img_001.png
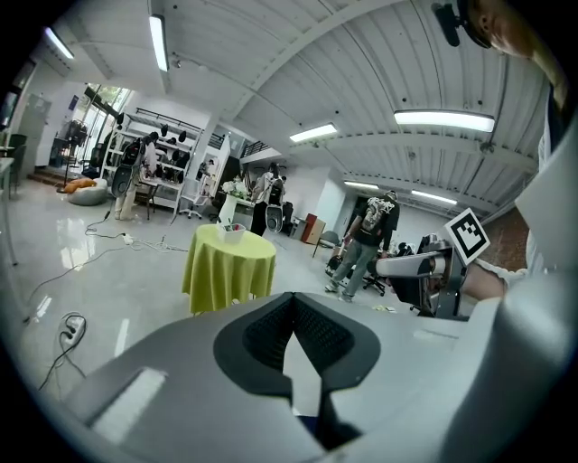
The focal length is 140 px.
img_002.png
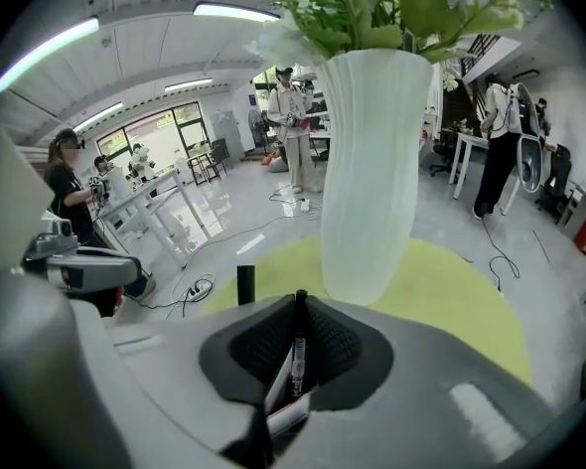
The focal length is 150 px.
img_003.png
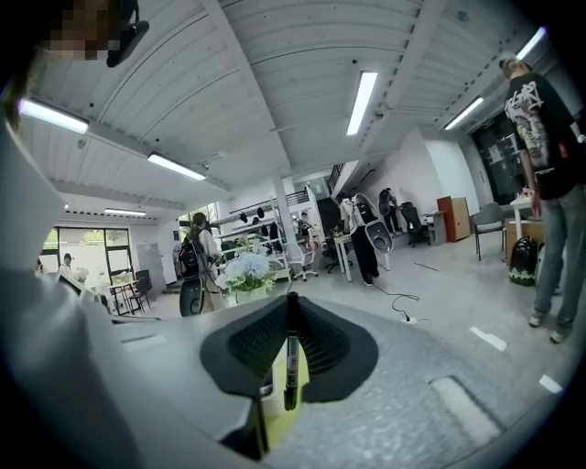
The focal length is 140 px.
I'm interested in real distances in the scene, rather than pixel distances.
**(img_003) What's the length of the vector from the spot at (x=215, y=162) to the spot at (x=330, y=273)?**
3.42 m.

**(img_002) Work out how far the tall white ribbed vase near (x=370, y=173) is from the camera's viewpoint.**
0.09 m.

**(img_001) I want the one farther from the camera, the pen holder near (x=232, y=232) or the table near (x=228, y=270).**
The pen holder.

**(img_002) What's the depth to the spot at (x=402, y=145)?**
0.07 m.

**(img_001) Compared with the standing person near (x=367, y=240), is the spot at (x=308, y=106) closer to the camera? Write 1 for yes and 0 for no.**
0

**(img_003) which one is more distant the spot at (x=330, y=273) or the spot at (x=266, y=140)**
The spot at (x=330, y=273).

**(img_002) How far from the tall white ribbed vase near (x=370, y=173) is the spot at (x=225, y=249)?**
1.45 m.

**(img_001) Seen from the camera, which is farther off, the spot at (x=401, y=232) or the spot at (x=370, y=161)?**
The spot at (x=401, y=232).

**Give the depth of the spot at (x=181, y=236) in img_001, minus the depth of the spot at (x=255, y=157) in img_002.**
-2.47 m.

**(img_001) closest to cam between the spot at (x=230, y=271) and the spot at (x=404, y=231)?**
The spot at (x=230, y=271).

